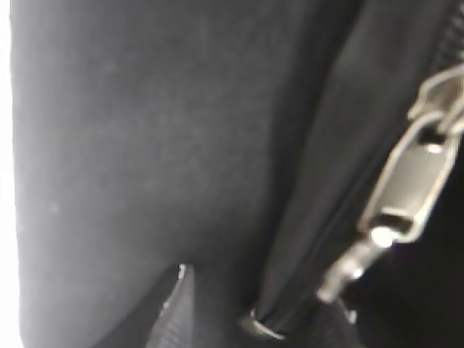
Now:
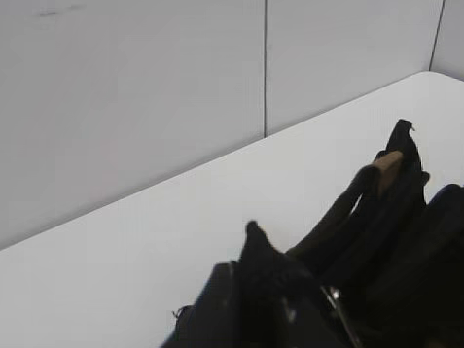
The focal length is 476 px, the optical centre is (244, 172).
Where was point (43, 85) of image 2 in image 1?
out of view
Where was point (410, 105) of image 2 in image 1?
out of view
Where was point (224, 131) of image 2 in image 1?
out of view
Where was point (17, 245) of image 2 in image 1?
out of view
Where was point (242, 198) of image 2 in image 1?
out of view
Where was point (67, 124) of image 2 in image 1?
out of view
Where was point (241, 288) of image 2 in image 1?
on the gripper
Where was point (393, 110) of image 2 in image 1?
out of view
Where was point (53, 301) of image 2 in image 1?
out of view
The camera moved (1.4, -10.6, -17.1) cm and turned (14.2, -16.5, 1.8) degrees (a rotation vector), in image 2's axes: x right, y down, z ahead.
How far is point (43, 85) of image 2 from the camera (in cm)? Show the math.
Same point in image 1: out of view, so can't triangulate
Depth: about 45.9 cm
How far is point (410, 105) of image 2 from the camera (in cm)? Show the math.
Same point in image 1: out of view, so can't triangulate
Depth: about 69.5 cm
